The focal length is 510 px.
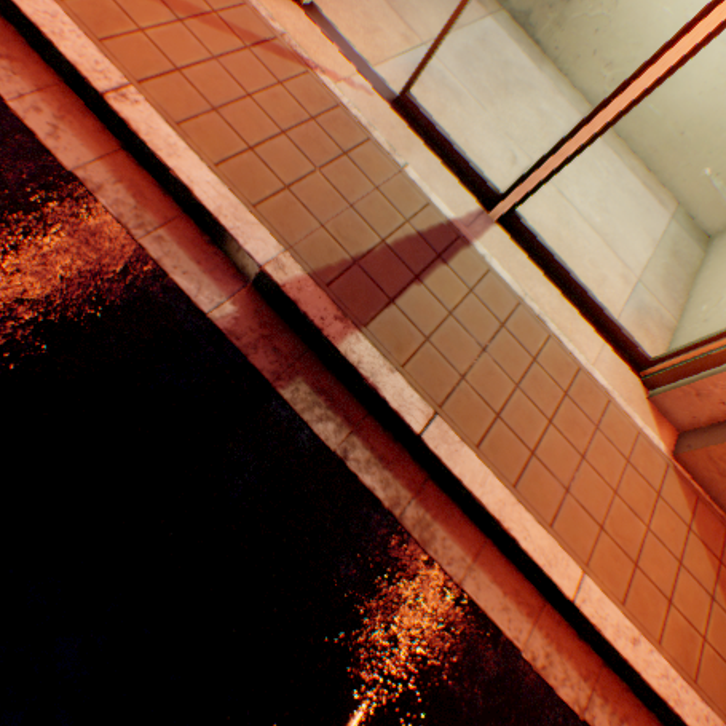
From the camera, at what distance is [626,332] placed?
4416 mm

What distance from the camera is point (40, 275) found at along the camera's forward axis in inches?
100

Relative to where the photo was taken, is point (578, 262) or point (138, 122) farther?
point (578, 262)

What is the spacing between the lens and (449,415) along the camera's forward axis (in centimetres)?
328

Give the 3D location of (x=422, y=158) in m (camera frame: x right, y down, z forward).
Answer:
(0.46, -1.64, 4.22)

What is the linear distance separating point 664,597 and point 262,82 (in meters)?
4.52

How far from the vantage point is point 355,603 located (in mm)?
2709

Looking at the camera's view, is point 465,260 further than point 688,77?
No

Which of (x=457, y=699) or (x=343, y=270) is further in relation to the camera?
(x=343, y=270)

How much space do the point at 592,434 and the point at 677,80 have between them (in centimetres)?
418

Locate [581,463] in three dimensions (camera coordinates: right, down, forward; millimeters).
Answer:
(1515, 713, 3720)

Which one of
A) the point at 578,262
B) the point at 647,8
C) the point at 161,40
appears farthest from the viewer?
the point at 647,8

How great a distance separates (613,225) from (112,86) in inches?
182

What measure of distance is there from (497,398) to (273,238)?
5.98ft

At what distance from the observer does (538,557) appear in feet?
10.5

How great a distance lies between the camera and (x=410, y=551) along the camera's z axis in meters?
3.01

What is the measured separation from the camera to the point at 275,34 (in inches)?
155

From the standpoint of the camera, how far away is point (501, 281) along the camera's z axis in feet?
13.4

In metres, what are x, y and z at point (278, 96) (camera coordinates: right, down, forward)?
(-0.62, -1.91, 3.67)

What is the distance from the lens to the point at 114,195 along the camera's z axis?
2.93m

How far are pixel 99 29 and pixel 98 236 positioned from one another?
1.41m

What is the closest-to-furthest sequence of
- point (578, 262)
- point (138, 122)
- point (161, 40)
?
point (138, 122) < point (161, 40) < point (578, 262)

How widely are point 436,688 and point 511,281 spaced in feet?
9.43
